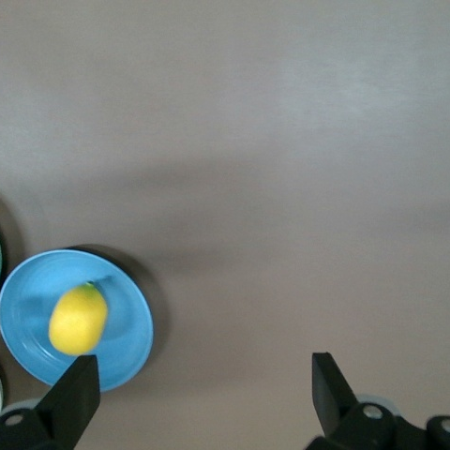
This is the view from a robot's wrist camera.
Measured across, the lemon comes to 2.4 inches.
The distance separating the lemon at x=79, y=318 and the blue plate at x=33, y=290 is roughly 3.7 inches.
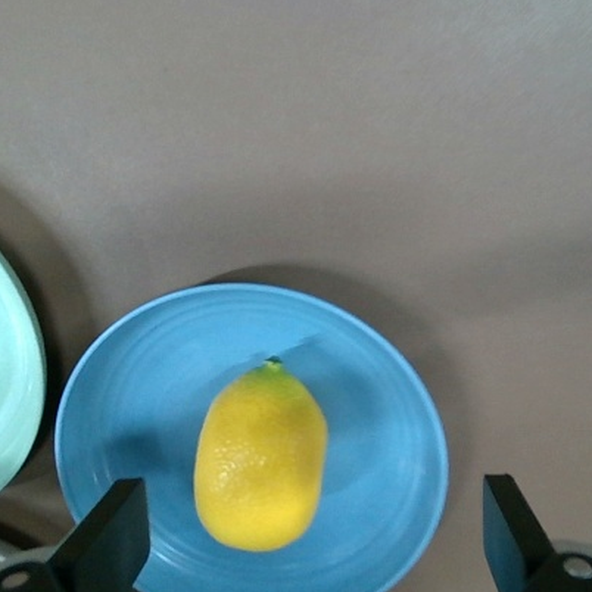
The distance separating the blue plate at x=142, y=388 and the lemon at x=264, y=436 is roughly 3.4 inches.
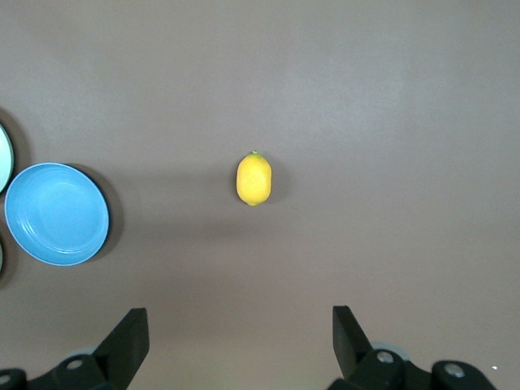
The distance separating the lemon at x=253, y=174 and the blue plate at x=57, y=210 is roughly 15.4 inches.
